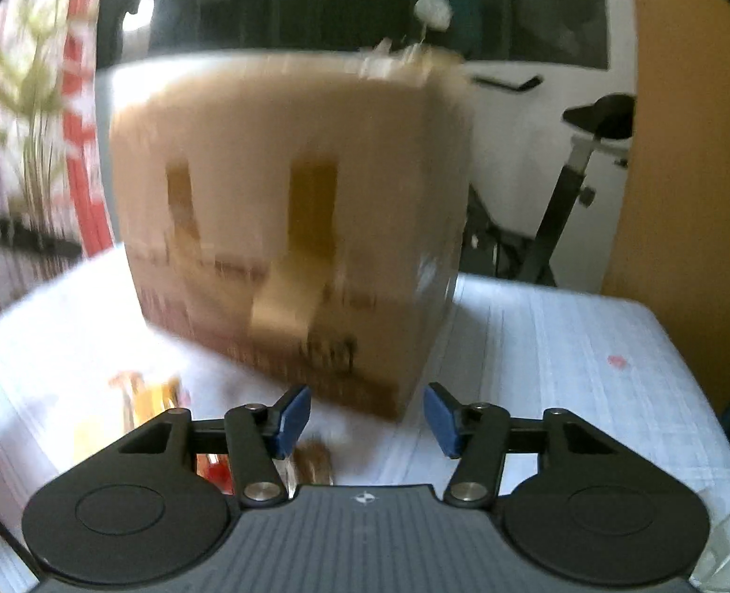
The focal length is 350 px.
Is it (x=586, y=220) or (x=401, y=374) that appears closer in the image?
(x=401, y=374)

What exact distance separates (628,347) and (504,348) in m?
0.156

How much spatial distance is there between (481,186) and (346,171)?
1.286 m

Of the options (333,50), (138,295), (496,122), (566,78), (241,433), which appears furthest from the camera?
(333,50)

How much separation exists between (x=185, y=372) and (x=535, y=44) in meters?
1.478

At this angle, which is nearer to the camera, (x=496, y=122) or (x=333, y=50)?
(x=496, y=122)

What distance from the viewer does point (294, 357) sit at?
0.239 m

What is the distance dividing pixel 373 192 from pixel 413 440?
0.509 feet

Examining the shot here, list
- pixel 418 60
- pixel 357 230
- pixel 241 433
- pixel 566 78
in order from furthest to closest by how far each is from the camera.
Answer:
pixel 566 78, pixel 357 230, pixel 418 60, pixel 241 433

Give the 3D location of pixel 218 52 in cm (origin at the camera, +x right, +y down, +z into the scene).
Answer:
(-54.2, -90.9, 98.7)

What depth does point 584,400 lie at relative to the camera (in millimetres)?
234

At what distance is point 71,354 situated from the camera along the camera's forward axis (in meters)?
0.274

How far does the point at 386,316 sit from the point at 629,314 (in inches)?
14.85

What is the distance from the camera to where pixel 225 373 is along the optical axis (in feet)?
0.884

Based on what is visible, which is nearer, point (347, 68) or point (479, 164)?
point (347, 68)

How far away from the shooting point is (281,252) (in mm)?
200

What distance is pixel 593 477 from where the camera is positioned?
2.00 inches

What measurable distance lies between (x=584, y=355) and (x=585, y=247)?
2.699 ft

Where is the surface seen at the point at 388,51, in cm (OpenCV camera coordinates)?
(10.5, -110.1, 129.3)

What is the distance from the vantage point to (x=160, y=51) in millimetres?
903

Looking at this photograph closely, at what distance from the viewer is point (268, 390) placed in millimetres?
254

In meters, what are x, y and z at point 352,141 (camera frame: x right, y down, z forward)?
(-0.006, -0.074, 0.155)

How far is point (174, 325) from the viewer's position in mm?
296
